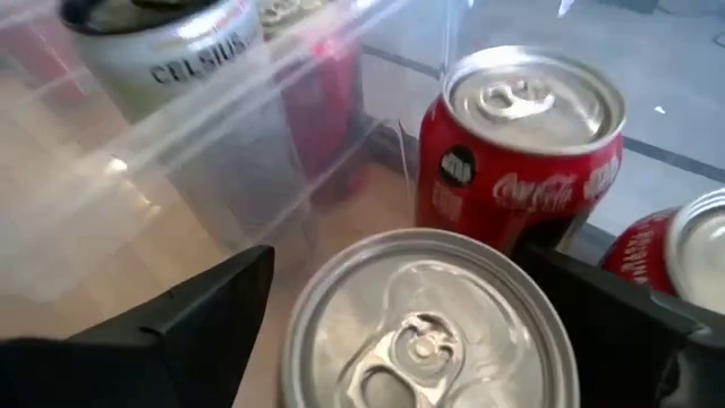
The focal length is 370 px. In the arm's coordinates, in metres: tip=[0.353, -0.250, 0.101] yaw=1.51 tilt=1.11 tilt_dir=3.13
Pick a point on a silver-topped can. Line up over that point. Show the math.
Silver-topped can: at (428, 322)
Going straight down, the gripper lands at: (403, 379)
Offset right in the image ≈ 0.006 m
Offset up in the image ≈ -0.027 m, ignoring height (the point only appears above the landing spot because of the viewpoint)
Image right, in the arm's axes = (cos(yaw), sin(yaw)) = (cos(1.51), sin(1.51)) = (0.061, 0.998)
Image up, in the arm's axes = (-sin(yaw), cos(yaw)) = (-0.998, 0.061)
Move = offset right * image right + offset up * image up = 0.006 * (0.061, 0.998) + (-0.027) * (-0.998, 0.061) = (0.027, 0.004) m
Goal = tip + move = (0.353, -0.250) + (0.027, 0.004) = (0.380, -0.246) m
Length of the move = sqrt(0.027^2 + 0.004^2) = 0.027 m
Lined up already (within 0.02 m)? 0.027 >= 0.02, so no
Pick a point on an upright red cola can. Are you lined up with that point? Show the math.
Upright red cola can: at (519, 154)
Going straight down, the gripper lands at: (403, 379)
Offset right in the image ≈ 0.039 m
Offset up in the image ≈ 0.025 m
Image right, in the arm's axes = (cos(yaw), sin(yaw)) = (cos(1.51), sin(1.51)) = (0.061, 0.998)
Image up, in the arm's axes = (-sin(yaw), cos(yaw)) = (-0.998, 0.061)
Move = offset right * image right + offset up * image up = 0.039 * (0.061, 0.998) + 0.025 * (-0.998, 0.061) = (-0.023, 0.040) m
Goal = tip + move = (0.353, -0.250) + (-0.023, 0.040) = (0.330, -0.210) m
Length of the move = sqrt((-0.023)^2 + 0.040^2) = 0.046 m
Lined up (within 0.02 m)? 0.046 >= 0.02, so no
